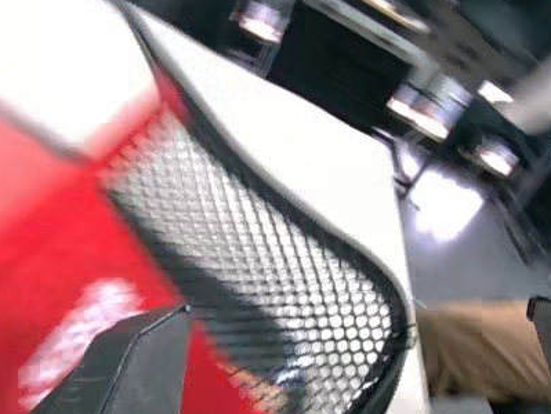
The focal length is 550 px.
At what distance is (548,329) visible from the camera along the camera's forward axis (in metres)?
0.10

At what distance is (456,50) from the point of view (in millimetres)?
146

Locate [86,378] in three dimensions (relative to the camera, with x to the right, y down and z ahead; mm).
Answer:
(-25, 23, 71)

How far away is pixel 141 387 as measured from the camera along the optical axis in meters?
0.08

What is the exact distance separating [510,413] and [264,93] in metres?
0.62

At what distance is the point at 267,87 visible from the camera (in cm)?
53.6

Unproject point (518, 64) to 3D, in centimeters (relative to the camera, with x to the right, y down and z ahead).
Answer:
(6.1, -3.6, 13.7)

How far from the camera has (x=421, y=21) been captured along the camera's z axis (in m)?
0.15

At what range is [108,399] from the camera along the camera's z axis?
0.07m

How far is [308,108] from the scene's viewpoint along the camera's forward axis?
0.55 m

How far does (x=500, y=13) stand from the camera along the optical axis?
134 mm

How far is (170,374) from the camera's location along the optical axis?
91mm

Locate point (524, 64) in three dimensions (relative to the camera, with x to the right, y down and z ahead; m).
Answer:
(0.062, -0.036, 0.137)
